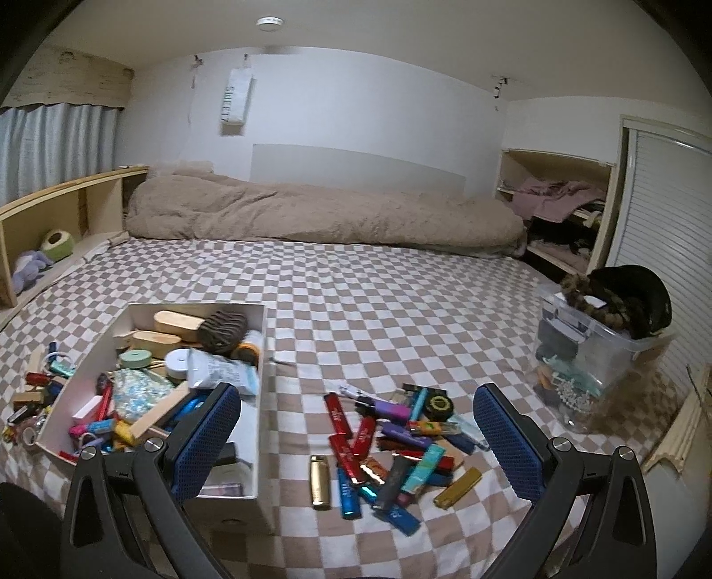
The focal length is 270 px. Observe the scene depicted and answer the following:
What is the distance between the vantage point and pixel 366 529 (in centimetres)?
22.5

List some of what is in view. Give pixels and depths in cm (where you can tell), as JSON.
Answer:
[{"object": "white cardboard box", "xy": [262, 339]}, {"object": "clear storage bin", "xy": [596, 356]}, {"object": "gold lighter", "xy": [319, 481], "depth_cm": 27.0}, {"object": "slatted door", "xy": [663, 249]}]

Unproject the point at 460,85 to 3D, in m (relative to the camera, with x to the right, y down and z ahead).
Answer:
(0.570, -1.238, 1.091)

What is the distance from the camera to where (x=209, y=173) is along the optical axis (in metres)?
1.047

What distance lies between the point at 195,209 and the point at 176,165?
0.343 metres

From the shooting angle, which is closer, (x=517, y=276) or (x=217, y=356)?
(x=217, y=356)

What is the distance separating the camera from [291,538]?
206mm

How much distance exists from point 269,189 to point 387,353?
0.953m

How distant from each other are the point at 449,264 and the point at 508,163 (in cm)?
92.7

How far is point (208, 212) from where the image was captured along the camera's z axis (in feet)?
3.211

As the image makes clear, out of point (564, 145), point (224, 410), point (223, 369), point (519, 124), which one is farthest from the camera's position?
point (519, 124)

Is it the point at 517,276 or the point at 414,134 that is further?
the point at 414,134

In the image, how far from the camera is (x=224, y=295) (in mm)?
640

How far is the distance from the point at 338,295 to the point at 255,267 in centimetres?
29.0

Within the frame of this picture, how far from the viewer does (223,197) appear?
3.292 feet

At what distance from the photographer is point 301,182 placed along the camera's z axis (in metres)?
1.256

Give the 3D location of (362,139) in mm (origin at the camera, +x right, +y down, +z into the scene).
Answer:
(20, -840, 1202)

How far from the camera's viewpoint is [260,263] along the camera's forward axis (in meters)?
0.831
